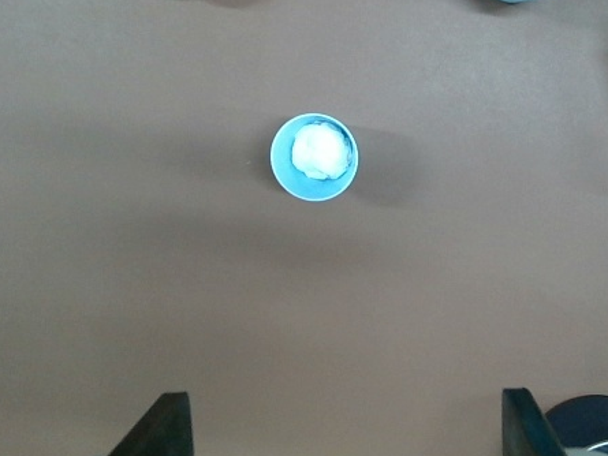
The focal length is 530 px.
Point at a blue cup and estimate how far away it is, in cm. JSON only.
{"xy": [308, 189], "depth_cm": 51.3}
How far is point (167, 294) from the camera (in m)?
0.577
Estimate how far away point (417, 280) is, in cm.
56.9
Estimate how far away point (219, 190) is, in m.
0.554
